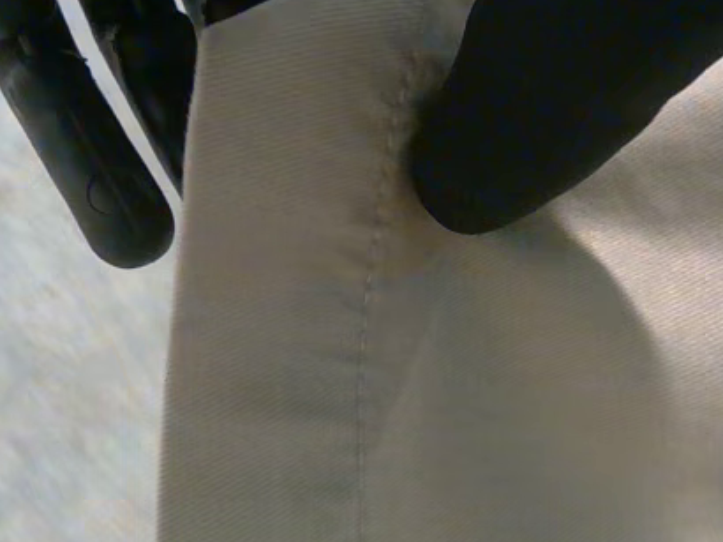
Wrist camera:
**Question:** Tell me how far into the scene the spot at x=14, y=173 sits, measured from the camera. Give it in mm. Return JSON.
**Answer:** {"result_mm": 526}

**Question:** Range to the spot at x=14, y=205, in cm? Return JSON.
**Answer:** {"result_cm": 52.5}

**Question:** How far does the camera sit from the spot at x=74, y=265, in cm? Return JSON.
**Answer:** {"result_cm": 54.1}

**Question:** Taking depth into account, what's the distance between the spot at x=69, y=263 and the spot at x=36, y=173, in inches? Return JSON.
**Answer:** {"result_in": 3.0}

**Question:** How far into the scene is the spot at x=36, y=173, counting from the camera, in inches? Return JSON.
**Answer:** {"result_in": 20.9}

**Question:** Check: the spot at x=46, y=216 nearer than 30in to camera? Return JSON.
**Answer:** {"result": true}

